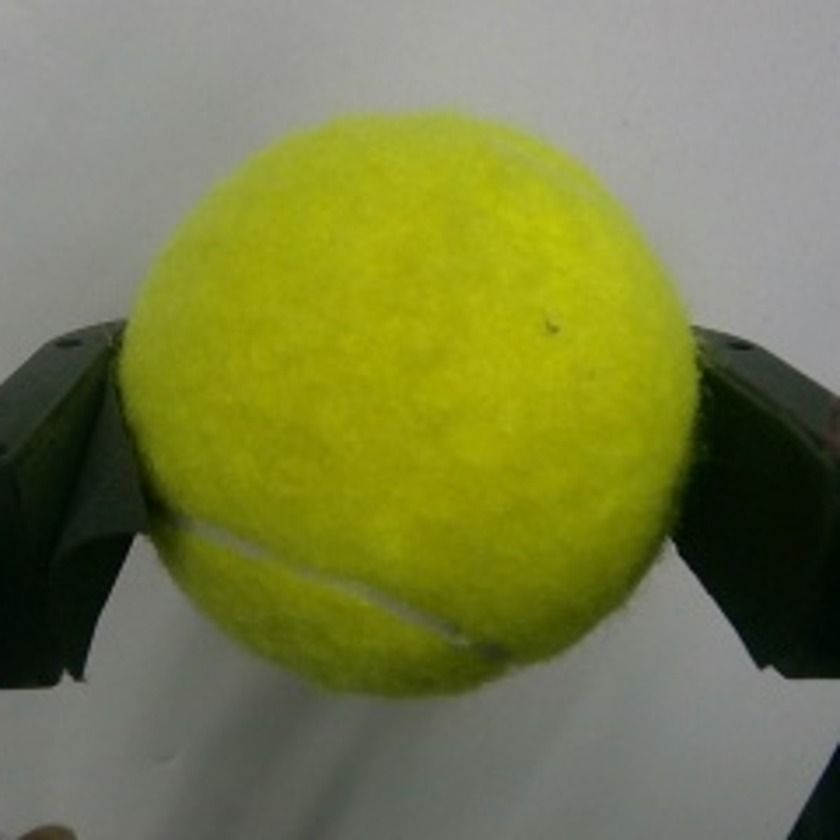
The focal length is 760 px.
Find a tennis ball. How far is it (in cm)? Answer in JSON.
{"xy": [411, 351], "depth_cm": 7.0}
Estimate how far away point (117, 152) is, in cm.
13.9
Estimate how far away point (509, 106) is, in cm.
14.5
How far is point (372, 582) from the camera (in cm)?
7.2
